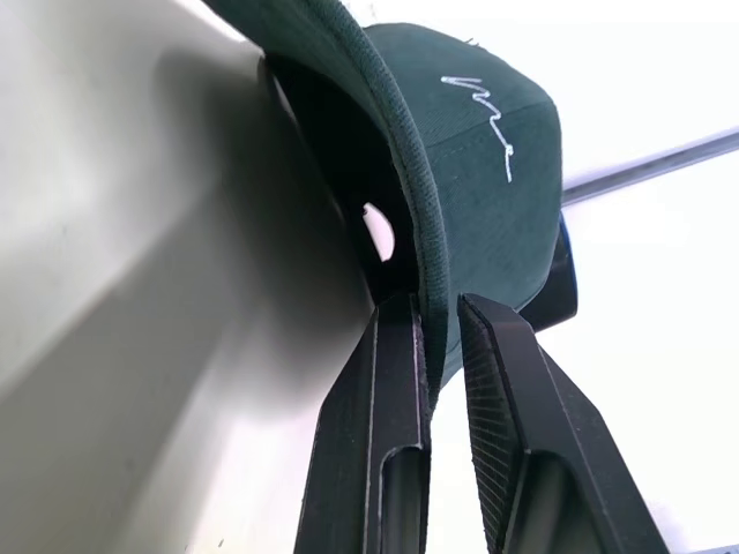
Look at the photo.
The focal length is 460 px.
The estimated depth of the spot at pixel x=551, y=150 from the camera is 17.8 centimetres.
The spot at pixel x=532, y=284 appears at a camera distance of 18.5 centimetres.
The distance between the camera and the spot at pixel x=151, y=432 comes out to 9.7 centimetres.
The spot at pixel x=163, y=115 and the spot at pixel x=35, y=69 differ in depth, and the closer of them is the spot at pixel x=35, y=69.
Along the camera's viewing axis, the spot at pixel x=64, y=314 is 8.6 centimetres out.
